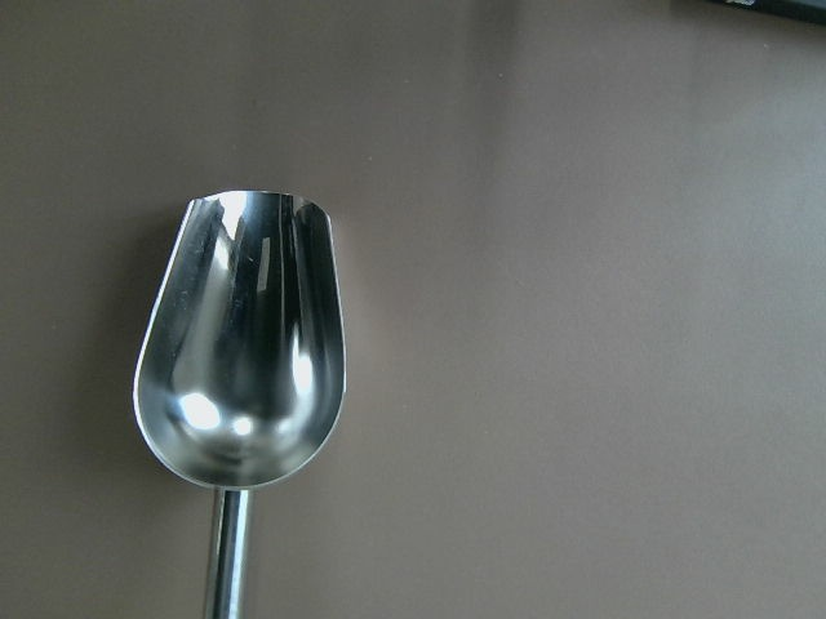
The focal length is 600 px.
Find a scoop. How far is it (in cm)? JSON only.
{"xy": [239, 377], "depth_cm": 29.0}
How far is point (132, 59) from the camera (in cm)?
30.8
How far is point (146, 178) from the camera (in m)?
0.31
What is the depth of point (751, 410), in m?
0.33
